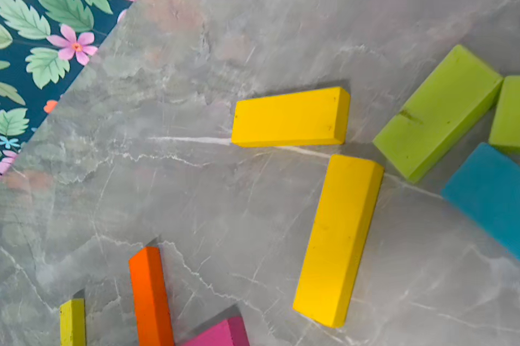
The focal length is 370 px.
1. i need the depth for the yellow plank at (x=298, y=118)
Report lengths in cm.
23.7 cm or so.
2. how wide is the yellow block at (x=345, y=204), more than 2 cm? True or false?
True
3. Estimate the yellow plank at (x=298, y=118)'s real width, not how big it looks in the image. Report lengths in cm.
It measures about 3.3 cm.
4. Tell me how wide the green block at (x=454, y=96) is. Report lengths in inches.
Best guess: 1.3 in.
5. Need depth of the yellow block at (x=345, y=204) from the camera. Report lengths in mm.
Estimated at 208 mm.
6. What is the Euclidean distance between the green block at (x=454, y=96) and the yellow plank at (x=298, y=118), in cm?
Looks like 9.3 cm.
